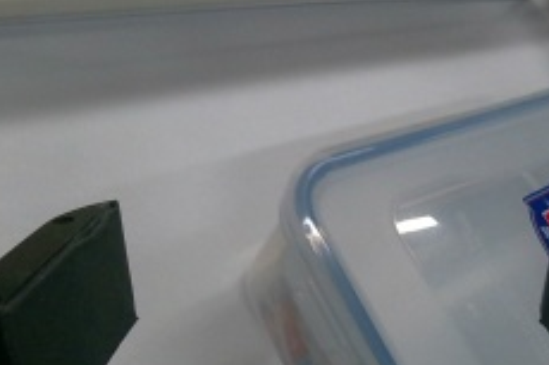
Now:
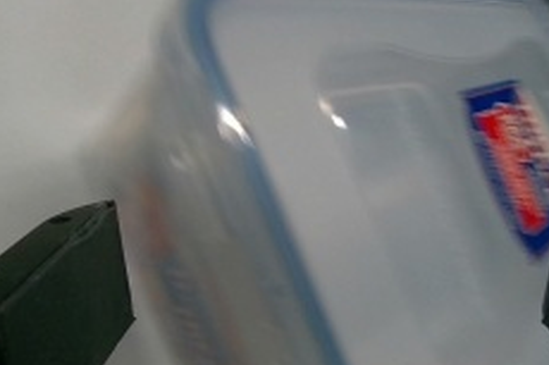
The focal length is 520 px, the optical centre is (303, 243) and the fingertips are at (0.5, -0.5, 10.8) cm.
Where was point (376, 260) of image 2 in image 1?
[458, 351]
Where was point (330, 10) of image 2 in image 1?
[404, 166]
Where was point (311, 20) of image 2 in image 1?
[390, 179]
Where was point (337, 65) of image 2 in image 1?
[407, 203]
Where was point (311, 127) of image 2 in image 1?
[390, 251]
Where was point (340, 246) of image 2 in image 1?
[423, 341]
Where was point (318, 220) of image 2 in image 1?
[403, 322]
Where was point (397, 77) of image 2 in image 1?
[460, 198]
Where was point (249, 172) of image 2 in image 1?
[343, 289]
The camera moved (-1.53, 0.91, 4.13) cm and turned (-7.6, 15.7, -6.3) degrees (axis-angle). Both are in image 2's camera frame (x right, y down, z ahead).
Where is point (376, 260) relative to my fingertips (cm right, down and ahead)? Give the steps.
Match in image 1: (458, 351)
Lens distortion: small
Corrected for the turn = (458, 351) rotated by (7.6, -15.7, 6.3) degrees = (302, 285)
Shift in x = 302 − 376 = -74 px
Pixels from centre = 302 − 303 = -1 px
Depth = (focal length × move right − pixels from centre × move ahead) ÷ shift = (520 × (-1.53) − (-1) × 4.13) ÷ (-74) = (-795.6 − (-4.13)) ÷ (-74) = -791.47 ÷ (-74) = 10.7 cm
Right of the camera = (x − centre x) × depth ÷ focal length = (376 − 303) × 10.7 ÷ 520 = 1.5 cm
Down from the camera = (y − centre y) × depth ÷ focal length = (260 − 243) × 10.7 ÷ 520 = 0.3 cm
From the fingertips = (right, down, depth) − fingertips = (1.5, 0.3, 10.7) − (0.5, -0.5, 10.8) = (1.0, 0.8, -0.1) cm
Is that point where the fingertips would close? yes
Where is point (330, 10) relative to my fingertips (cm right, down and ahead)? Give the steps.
Match in image 1: (404, 166)
Lens distortion: small
Corrected for the turn = (404, 166) rotated by (7.6, -15.7, 6.3) degrees = (273, 99)
Shift in y = 99 − 10 = 89 px
Pixels from centre = 99 − 243 = -144 px
Depth = (focal length × move down − pixels from centre × move ahead) ÷ shift = (520 × 0.91 − (-144) × 4.13) ÷ 89 = (473.2 − (-594.72)) ÷ 89 = 1067.92 ÷ 89 = 12.0 cm
Right of the camera = (x − centre x) × depth ÷ focal length = (330 − 303) × 12.0 ÷ 520 = 0.6 cm
Down from the camera = (y − centre y) × depth ÷ focal length = (10 − 243) × 12.0 ÷ 520 = -5.4 cm
From the fingertips = (right, down, depth) − fingertips = (0.6, -5.4, 12.0) − (0.5, -0.5, 10.8) = (0.1, -4.9, 1.2) cm
Is that point where the fingertips would close? no
